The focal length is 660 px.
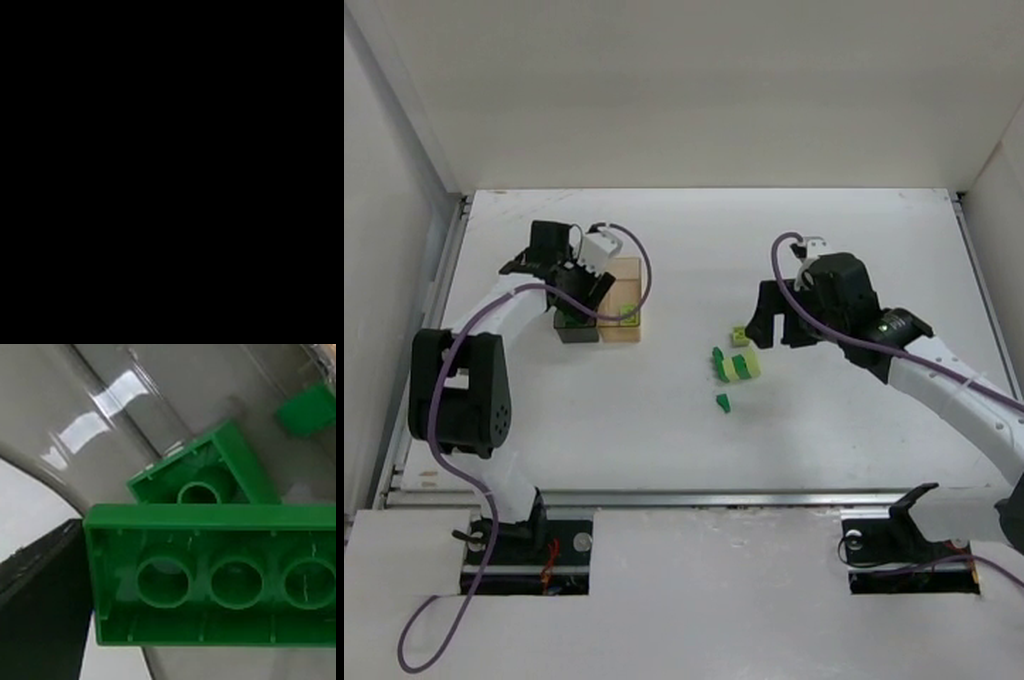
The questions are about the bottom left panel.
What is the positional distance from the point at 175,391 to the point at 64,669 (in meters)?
0.104

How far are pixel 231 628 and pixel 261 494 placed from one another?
63 millimetres

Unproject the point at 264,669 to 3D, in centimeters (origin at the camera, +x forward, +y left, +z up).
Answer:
(20.2, -3.0, -4.8)

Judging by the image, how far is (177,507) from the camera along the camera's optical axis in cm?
13.2

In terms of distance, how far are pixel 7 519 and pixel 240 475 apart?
0.100 meters

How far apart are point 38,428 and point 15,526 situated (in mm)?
68

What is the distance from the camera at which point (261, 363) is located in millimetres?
193

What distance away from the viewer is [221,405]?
202 millimetres

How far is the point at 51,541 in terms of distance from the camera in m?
0.132

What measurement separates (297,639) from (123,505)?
0.044m

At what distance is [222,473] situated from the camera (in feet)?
0.614

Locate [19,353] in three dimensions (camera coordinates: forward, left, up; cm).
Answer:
(20.2, 4.4, 4.8)

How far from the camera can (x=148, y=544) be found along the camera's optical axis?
0.135m

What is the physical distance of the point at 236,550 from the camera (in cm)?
13.0

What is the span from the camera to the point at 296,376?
7.52 inches

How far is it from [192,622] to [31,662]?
3.8cm

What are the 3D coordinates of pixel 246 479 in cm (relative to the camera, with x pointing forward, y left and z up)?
(18.4, -2.2, 0.9)

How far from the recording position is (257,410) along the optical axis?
7.81 inches
